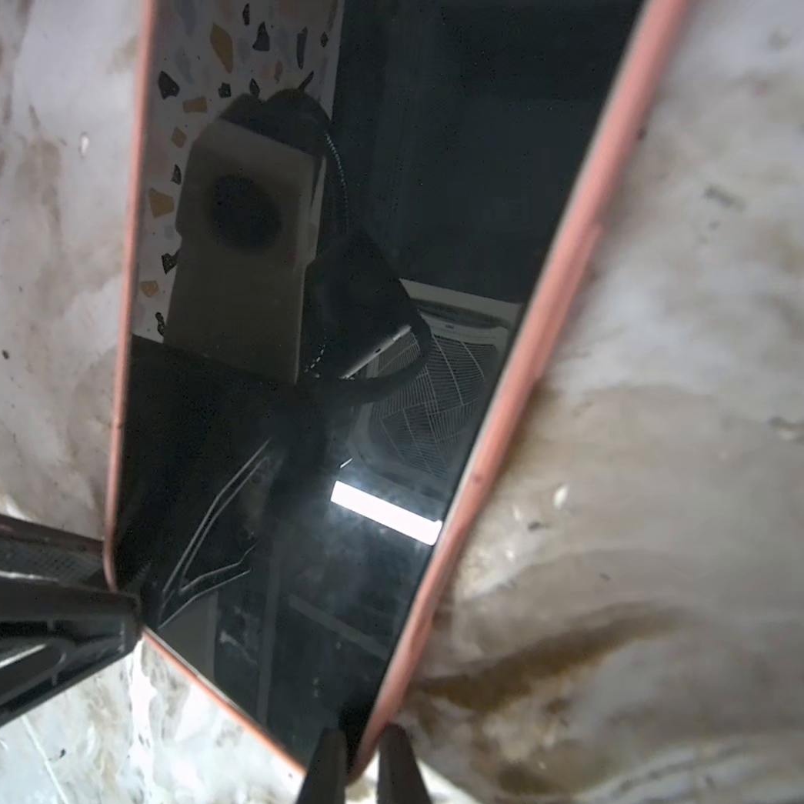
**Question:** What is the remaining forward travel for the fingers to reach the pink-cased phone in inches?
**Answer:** 0.3 inches.

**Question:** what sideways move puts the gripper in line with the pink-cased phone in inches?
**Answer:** 1.0 inches right.

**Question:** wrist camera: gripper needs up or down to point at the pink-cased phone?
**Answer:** Up.

